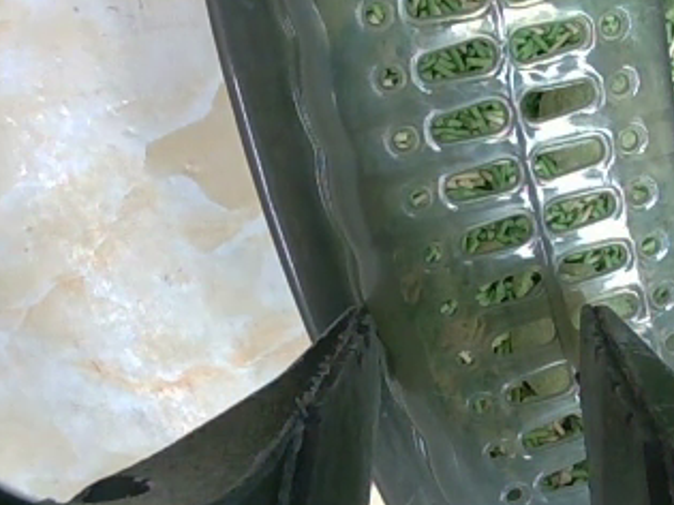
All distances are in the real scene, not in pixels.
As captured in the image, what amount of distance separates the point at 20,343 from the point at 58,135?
54 mm

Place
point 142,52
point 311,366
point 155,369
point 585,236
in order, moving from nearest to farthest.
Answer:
1. point 311,366
2. point 585,236
3. point 142,52
4. point 155,369

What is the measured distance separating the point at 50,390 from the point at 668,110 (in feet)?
0.553

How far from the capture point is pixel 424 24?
0.419 feet

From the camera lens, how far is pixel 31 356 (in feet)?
0.738

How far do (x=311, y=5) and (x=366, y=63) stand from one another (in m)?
0.012

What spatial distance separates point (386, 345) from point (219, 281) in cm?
8.3

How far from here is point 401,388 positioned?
0.147m

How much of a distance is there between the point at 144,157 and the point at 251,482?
0.143m

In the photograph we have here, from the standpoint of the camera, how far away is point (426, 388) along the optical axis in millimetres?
145

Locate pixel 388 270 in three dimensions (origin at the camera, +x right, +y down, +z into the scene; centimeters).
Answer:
(0.9, 0.3, 13.9)

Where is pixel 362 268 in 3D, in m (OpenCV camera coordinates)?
(0.005, 0.003, 0.141)

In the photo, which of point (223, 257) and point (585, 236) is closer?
point (585, 236)

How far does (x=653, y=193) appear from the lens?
0.139 metres

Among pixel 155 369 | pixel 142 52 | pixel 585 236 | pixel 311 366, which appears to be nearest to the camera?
pixel 311 366

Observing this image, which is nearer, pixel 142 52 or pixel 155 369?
pixel 142 52

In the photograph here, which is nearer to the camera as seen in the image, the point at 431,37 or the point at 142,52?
the point at 431,37

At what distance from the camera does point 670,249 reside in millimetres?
142

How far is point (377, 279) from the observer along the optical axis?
0.140 m

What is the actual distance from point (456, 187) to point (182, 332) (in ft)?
0.360

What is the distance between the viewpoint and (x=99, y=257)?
0.217 meters

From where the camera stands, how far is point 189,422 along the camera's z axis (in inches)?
9.09

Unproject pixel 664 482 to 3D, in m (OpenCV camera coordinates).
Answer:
(0.033, 0.024, 0.082)
